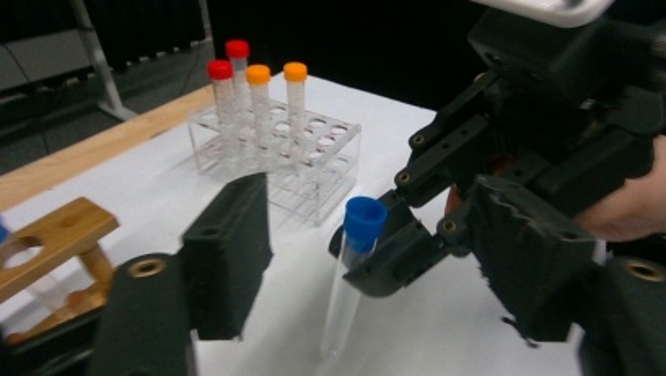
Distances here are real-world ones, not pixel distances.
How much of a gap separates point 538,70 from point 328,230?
23.5 cm

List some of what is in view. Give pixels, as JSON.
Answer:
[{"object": "tube", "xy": [347, 288]}]

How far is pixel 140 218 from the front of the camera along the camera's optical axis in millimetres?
335

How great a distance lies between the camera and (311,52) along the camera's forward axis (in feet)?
4.374

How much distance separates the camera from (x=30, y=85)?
1.767 meters

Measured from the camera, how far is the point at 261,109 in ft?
1.112

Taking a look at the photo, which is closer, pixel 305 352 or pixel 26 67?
pixel 305 352

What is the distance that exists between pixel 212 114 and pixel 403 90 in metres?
0.835

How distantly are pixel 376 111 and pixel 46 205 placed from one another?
0.408 metres

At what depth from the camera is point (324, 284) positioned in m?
0.288

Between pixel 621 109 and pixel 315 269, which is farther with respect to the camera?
pixel 315 269

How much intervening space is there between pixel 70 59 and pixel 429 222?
1770 millimetres

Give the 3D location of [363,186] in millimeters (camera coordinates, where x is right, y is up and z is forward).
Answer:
(34, 2, 387)

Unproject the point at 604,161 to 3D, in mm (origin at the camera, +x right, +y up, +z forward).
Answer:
(96, 9, 123)

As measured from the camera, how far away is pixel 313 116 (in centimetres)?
36.1

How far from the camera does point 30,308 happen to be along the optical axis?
0.854 ft

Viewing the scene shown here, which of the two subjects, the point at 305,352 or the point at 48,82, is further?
the point at 48,82

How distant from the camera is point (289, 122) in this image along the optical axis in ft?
1.145
